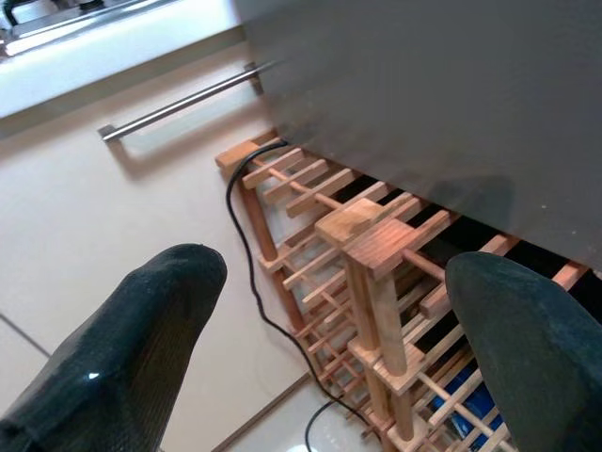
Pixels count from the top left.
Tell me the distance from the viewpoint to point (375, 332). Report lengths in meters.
0.364 m
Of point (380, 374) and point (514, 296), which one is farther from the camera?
point (380, 374)
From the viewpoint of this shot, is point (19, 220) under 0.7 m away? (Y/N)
Y
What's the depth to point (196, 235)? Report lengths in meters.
0.479 m
